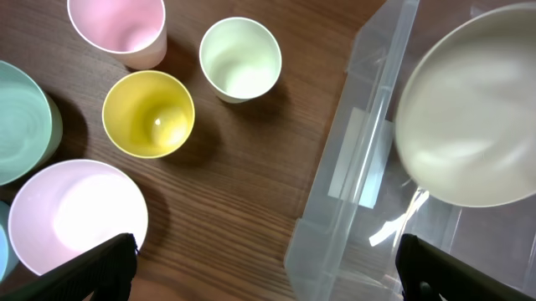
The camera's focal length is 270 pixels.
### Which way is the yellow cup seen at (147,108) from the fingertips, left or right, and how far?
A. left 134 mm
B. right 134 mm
A

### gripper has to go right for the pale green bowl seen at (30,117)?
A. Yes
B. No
B

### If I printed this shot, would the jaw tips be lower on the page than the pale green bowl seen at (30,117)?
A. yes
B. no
A

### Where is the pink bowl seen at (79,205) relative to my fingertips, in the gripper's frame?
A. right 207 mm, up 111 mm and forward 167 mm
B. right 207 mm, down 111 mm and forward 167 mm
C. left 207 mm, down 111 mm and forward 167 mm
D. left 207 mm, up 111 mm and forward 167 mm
C

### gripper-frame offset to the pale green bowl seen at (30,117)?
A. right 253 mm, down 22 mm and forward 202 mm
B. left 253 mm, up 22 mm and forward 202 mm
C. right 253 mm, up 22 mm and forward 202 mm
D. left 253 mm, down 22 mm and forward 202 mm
D

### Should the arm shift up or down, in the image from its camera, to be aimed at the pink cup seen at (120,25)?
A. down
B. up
B

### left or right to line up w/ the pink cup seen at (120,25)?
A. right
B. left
B

